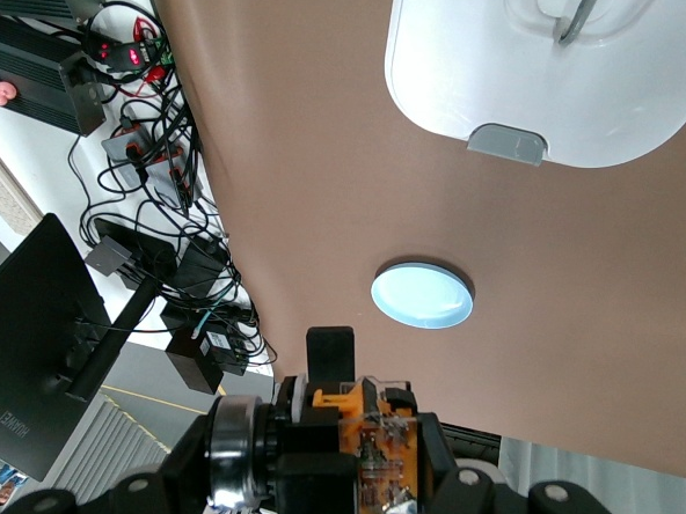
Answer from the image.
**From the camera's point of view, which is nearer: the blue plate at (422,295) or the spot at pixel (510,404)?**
the blue plate at (422,295)

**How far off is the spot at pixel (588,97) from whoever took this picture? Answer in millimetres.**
340 millimetres

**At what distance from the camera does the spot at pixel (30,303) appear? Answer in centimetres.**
73.4 centimetres

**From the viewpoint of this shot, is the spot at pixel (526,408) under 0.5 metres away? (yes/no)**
no

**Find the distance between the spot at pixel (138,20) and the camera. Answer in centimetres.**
57.6 centimetres

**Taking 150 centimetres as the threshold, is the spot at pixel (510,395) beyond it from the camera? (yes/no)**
no

